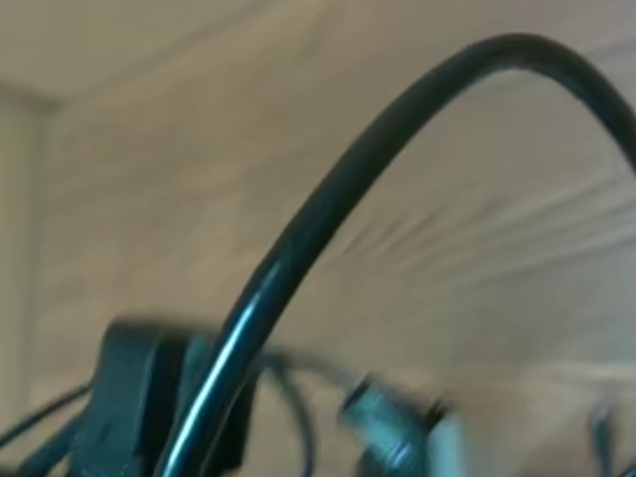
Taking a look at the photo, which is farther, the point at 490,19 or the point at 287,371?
the point at 287,371

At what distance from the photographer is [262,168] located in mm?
749

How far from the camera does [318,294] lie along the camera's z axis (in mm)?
679

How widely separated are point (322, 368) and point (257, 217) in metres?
0.167

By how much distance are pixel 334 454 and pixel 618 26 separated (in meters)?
0.378

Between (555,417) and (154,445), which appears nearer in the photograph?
(154,445)

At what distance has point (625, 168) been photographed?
1.773ft

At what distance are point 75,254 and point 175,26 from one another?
1.038 feet

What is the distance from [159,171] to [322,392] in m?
0.340

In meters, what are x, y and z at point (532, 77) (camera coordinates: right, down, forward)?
(0.150, -0.116, 0.593)

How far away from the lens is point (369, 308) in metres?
0.643

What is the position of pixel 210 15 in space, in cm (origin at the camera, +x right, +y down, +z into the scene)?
(-11.5, -23.7, 80.3)

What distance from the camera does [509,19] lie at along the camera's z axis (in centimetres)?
61.4

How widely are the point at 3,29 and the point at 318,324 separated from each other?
19.46 inches

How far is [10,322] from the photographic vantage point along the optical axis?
37.87 inches

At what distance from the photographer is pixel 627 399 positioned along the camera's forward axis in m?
0.513

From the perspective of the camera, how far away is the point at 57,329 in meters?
0.932

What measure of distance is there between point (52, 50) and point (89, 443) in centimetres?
68.0

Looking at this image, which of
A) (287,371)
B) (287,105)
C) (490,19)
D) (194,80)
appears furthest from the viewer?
(194,80)

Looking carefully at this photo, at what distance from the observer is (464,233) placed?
1.978 feet

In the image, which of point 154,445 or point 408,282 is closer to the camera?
point 154,445

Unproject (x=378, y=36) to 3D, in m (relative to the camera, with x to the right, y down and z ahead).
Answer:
(0.049, -0.176, 0.689)

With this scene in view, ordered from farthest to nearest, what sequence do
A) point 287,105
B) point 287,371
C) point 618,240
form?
point 287,105 > point 287,371 > point 618,240
